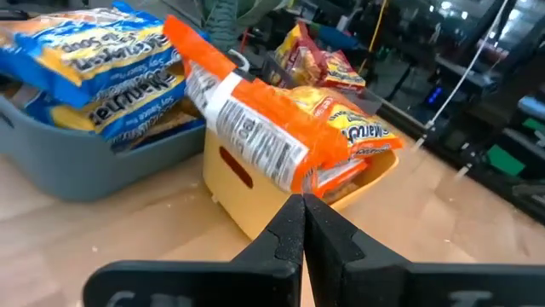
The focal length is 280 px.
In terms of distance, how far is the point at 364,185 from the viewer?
30.1 centimetres

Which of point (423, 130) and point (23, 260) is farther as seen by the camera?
point (423, 130)

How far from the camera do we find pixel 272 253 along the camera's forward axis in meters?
0.06

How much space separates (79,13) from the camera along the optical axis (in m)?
0.24

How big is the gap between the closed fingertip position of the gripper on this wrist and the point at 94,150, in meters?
0.14

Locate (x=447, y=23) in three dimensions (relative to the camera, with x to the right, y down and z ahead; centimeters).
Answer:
(182.2, -140.4, 288.1)

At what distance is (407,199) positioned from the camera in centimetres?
42.4

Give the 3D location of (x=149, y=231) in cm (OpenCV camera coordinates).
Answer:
(-10.2, 6.1, 22.2)

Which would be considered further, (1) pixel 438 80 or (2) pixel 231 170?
(1) pixel 438 80

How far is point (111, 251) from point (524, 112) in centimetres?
116.4

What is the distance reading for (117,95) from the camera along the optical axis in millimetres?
210

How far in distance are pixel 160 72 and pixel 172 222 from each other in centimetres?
13.0

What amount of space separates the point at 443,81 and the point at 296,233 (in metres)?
1.38

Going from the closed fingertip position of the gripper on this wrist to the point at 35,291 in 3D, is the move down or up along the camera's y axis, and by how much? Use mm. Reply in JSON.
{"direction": "down", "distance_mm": 62}

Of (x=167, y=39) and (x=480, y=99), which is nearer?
(x=167, y=39)

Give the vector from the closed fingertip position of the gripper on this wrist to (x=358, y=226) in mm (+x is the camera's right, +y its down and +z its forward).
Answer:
(90, 65, 221)

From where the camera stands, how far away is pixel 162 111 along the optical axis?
23.4 centimetres

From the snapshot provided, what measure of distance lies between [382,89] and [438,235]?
3.54 metres

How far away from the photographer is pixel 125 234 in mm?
213

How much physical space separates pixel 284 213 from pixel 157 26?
238 millimetres

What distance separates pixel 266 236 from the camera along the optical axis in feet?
0.23

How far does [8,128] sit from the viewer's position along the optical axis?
0.17 metres

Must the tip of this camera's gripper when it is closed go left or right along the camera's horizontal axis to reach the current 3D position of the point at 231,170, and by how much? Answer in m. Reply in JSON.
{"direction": "left", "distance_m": 0.048}

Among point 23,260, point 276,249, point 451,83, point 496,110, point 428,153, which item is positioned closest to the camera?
point 276,249

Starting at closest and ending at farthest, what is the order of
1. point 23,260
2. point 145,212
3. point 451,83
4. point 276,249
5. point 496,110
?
point 276,249 → point 23,260 → point 145,212 → point 496,110 → point 451,83

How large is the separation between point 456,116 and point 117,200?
2.198 feet

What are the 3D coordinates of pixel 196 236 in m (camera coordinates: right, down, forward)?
(-0.067, 0.068, 0.235)
